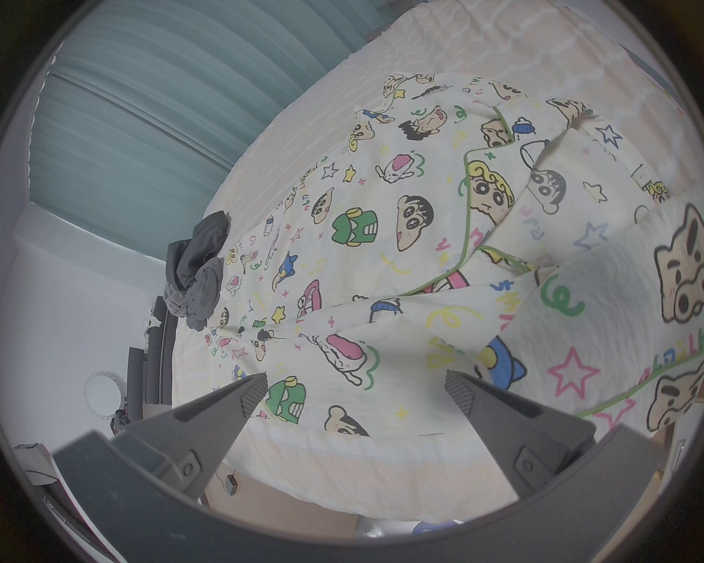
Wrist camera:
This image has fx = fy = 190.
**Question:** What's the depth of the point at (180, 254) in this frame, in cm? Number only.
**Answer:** 50.6

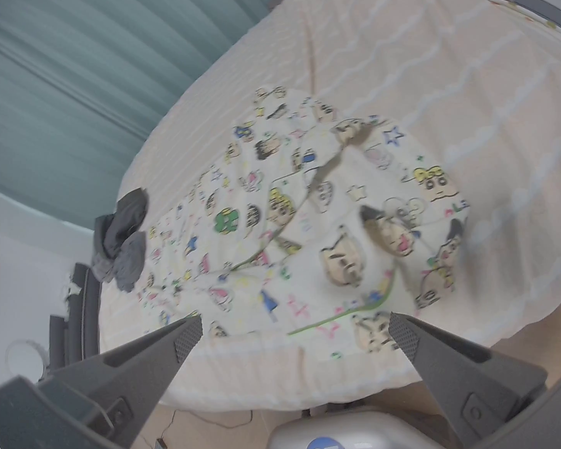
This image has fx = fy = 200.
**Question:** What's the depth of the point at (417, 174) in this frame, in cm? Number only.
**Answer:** 17.5

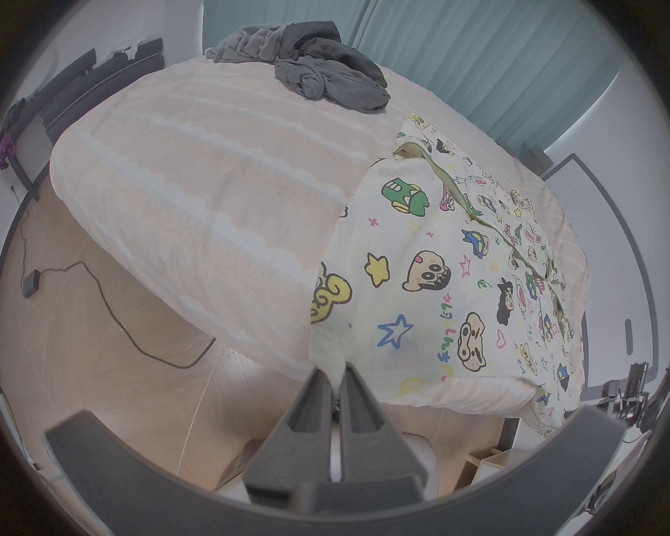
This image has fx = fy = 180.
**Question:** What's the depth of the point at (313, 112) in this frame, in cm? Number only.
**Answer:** 21.1

